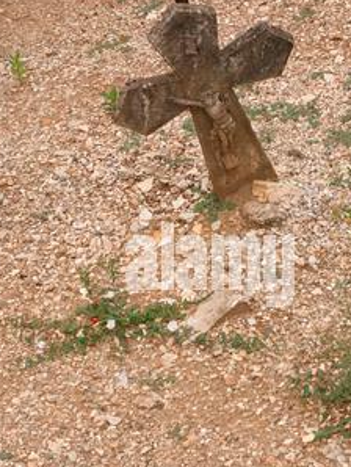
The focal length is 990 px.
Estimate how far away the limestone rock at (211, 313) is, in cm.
475.0
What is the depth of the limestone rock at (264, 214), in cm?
519.1
